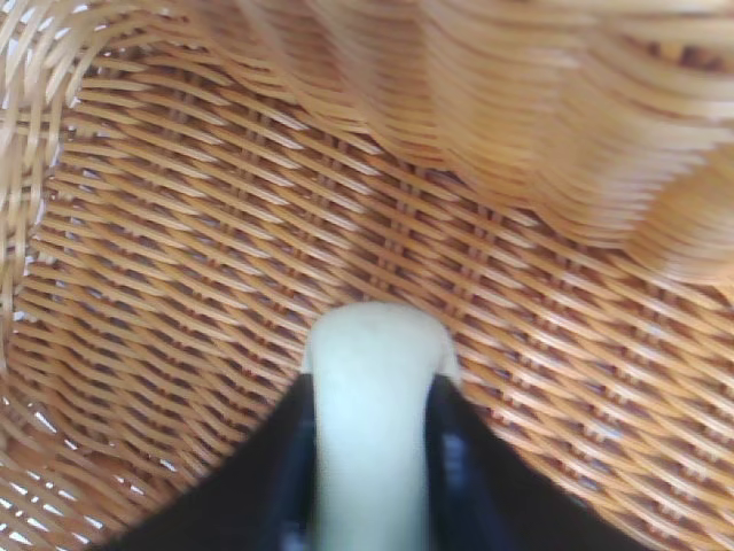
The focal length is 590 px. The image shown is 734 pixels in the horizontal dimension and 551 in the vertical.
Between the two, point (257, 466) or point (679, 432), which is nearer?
point (257, 466)

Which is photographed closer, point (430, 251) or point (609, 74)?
point (609, 74)

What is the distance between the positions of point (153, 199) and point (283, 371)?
0.198 ft

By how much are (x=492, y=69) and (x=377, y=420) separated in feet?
0.19

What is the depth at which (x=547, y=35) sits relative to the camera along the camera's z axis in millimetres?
75

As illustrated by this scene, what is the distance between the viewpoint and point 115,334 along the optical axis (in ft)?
0.57

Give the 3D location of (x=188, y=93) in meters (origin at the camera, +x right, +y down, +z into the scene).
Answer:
(-0.049, -0.045, 0.159)

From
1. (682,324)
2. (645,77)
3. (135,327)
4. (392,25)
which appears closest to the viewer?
(645,77)

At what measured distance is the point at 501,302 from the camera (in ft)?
0.47

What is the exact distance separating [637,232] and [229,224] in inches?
3.98

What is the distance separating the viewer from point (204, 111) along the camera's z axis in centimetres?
15.9

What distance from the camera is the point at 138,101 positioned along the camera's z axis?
163 millimetres

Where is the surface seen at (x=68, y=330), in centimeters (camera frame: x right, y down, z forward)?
(-9.0, 2.0, 17.7)

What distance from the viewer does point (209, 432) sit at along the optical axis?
169 millimetres

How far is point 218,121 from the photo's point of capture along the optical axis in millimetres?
158

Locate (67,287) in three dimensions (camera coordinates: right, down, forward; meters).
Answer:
(-0.090, 0.008, 0.177)

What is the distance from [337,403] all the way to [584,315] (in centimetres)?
7.0

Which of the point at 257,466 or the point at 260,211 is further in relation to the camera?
the point at 260,211

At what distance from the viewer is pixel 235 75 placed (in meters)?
0.15

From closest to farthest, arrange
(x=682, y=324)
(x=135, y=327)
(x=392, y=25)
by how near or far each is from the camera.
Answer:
1. (x=392, y=25)
2. (x=682, y=324)
3. (x=135, y=327)

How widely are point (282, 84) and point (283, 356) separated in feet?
0.23

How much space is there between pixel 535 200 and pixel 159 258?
0.10 metres

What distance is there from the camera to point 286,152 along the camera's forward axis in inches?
6.12
